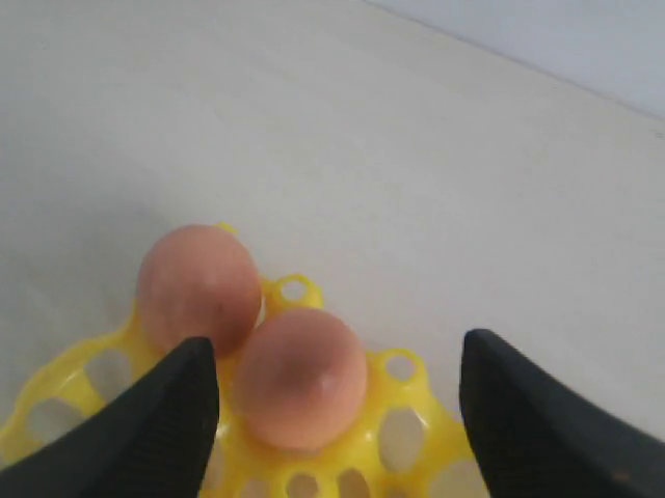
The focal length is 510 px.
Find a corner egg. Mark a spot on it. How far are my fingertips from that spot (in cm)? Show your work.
Where the fingertips would meet: pixel (337, 372), depth ≈ 12.0 cm
Corner egg: pixel (197, 289), depth ≈ 16.7 cm
Ahead = object depth - fingertip depth = 16.7 - 12.0 = 4.7 cm
Right of the fingertips ≈ -4.5 cm
Down from the fingertips ≈ -1.4 cm
Total distance = √(ahead² + right² + down²) = √(4.7² + (-4.5)² + (-1.4)²) = 6.7 cm
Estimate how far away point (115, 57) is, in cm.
34.3
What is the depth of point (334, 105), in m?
0.313
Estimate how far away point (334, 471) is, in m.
0.157
